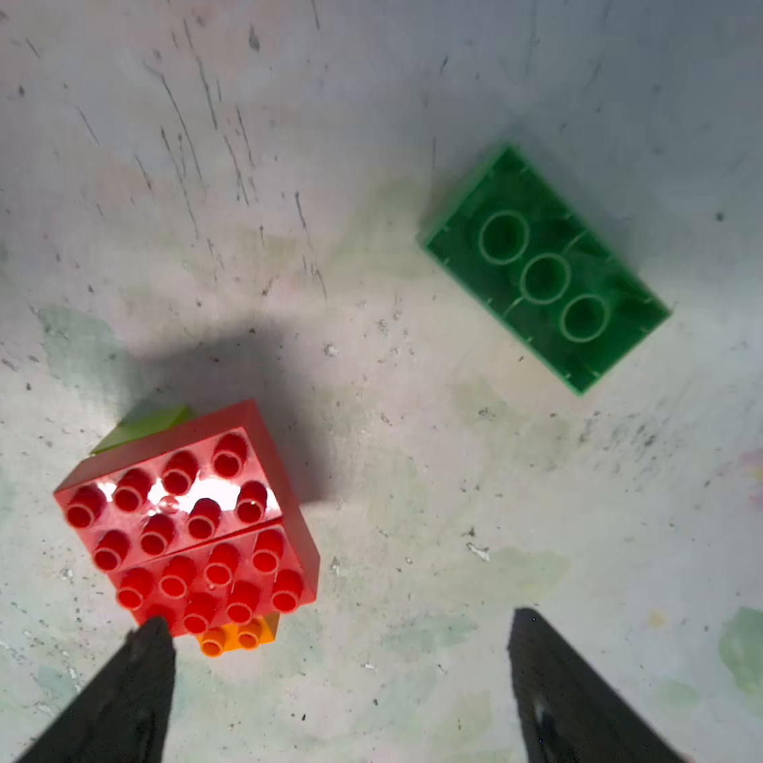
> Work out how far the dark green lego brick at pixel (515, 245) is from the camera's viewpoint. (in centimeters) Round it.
Depth: 13cm.
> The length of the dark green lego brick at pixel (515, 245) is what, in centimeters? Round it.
7cm, roughly.
